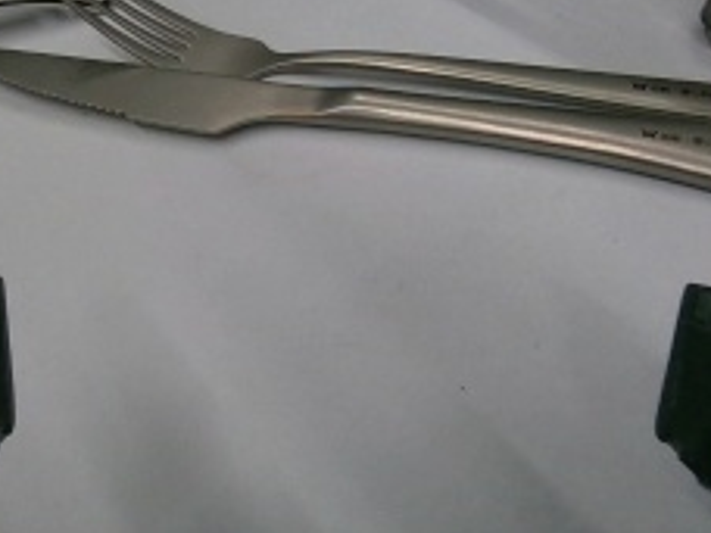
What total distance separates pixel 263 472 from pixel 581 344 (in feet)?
0.21

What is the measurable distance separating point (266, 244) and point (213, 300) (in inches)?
0.71

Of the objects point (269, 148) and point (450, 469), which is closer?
point (450, 469)

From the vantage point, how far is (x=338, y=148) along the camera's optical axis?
168 millimetres

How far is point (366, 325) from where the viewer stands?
0.14 metres

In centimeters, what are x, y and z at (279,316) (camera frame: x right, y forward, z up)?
(-1.6, 14.0, -1.0)

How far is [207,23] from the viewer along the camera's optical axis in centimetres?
20.3

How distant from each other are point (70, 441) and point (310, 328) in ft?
0.17

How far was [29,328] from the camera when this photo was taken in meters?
0.14

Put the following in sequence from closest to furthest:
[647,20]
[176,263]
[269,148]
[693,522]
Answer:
[693,522], [176,263], [269,148], [647,20]

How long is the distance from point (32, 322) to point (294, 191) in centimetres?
6.6

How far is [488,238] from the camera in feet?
0.49

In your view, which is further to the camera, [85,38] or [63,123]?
[85,38]

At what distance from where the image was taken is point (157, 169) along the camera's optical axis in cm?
16.6

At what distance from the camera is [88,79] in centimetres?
17.9

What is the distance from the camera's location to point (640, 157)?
15.8 cm

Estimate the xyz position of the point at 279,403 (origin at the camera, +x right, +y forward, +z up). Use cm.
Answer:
(-1.5, 12.8, -2.6)

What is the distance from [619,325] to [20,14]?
0.20 meters

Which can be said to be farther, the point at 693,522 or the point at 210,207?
the point at 210,207

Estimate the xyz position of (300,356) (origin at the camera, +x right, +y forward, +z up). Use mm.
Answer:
(-11, 134, -18)

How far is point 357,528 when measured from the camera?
0.12 metres

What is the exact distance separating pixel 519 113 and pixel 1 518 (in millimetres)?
140

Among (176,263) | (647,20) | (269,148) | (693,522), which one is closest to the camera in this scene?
(693,522)
